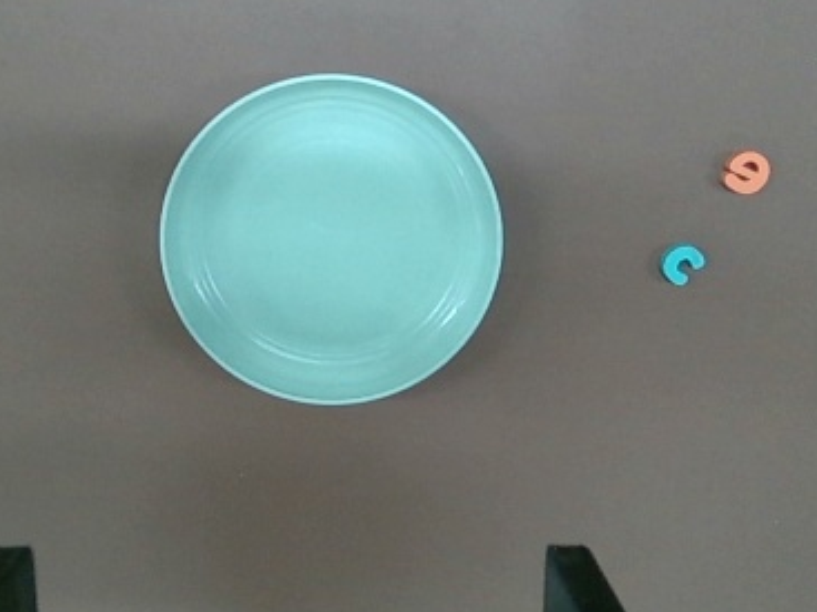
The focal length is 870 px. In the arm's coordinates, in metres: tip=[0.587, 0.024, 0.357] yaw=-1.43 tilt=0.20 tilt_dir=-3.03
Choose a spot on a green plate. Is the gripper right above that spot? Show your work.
Green plate: pixel (332, 234)
Where the gripper would land: (332, 175)
Error right in the picture ≈ 0.000 m
Error up in the picture ≈ -0.036 m
Picture right, in the arm's axes = (cos(yaw), sin(yaw)) = (cos(-1.43), sin(-1.43)) = (0.140, -0.990)
Picture up, in the arm's axes = (-sin(yaw), cos(yaw)) = (0.990, 0.140)
Move = error right × picture right + error up × picture up = 0.000 × (0.140, -0.990) + (-0.036) × (0.990, 0.140) = (-0.036, -0.005) m
Target = tip + move = (0.587, 0.024) + (-0.036, -0.005) = (0.551, 0.019) m
Distance to move = √((-0.036)² + (-0.005)²) = 0.036 m
Lined up (within 0.02 m)? 0.036 ≥ 0.02, so no
